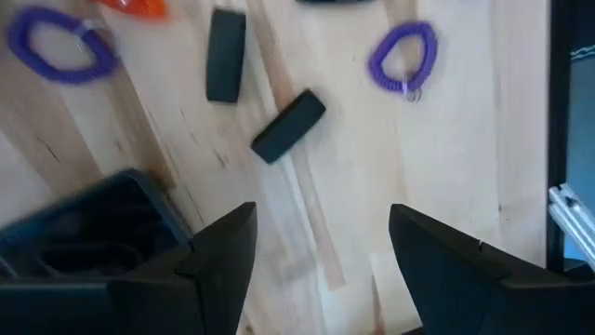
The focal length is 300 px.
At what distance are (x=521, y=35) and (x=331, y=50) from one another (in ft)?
0.511

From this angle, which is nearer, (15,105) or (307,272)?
(15,105)

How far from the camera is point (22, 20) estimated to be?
174 millimetres

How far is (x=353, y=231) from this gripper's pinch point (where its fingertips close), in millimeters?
161

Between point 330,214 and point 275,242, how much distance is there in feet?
0.169

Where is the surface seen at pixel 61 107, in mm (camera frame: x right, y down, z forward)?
(-156, -41, 195)

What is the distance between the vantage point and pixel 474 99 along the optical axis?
0.245 metres

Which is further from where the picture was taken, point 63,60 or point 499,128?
point 499,128

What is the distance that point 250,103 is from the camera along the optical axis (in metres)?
0.216

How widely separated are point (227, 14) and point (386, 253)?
0.760 ft

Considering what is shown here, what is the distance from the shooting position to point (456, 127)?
250mm

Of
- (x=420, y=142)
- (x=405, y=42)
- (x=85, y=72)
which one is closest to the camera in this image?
(x=85, y=72)

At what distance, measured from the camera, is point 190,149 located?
0.713 ft

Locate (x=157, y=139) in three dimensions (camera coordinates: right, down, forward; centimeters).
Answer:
(-10.0, -2.2, 21.2)

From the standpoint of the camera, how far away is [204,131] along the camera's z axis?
21.6 centimetres

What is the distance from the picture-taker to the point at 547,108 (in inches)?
10.22

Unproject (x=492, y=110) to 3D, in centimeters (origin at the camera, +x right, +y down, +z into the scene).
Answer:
(16.2, -5.0, 25.1)

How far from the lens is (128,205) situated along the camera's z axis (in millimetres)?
185

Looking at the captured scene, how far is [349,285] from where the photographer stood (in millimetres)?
278

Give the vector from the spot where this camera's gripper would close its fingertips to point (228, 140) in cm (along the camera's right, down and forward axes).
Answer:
(-6.2, -4.1, 11.1)

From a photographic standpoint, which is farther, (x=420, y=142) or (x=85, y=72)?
(x=420, y=142)

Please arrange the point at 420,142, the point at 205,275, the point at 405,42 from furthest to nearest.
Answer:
1. the point at 420,142
2. the point at 405,42
3. the point at 205,275

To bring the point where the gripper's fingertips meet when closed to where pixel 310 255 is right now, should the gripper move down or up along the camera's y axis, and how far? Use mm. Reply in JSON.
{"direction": "down", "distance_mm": 55}

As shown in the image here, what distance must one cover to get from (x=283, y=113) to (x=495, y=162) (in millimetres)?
196

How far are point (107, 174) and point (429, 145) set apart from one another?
24.9cm

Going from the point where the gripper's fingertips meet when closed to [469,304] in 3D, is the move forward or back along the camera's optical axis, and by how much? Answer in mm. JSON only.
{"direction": "back", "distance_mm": 45}

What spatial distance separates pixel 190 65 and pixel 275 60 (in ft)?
0.190
